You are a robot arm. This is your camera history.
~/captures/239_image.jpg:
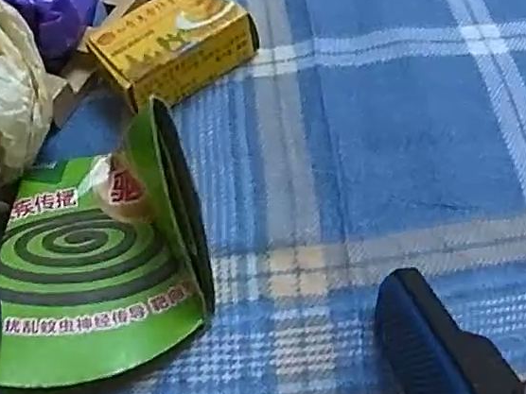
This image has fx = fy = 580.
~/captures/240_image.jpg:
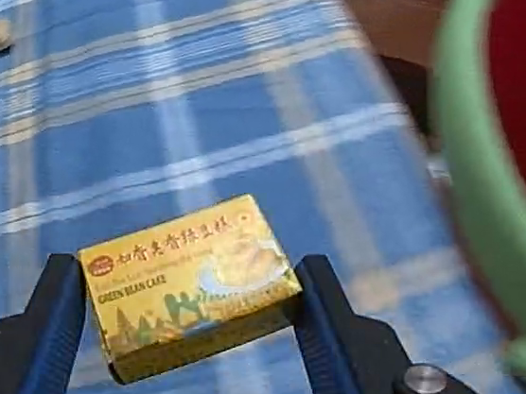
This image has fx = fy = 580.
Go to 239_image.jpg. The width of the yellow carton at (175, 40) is 3.1 cm.
